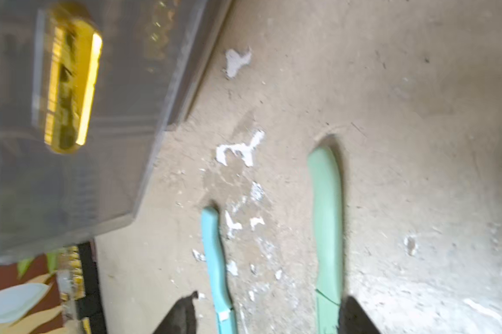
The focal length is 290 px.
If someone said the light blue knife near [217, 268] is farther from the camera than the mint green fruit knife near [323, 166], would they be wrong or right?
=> right
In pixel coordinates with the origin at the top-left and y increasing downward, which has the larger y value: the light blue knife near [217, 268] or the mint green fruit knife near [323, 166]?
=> the light blue knife
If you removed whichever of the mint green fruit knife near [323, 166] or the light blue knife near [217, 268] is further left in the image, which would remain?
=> the mint green fruit knife
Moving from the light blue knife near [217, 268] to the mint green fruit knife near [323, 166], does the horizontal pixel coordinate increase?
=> yes
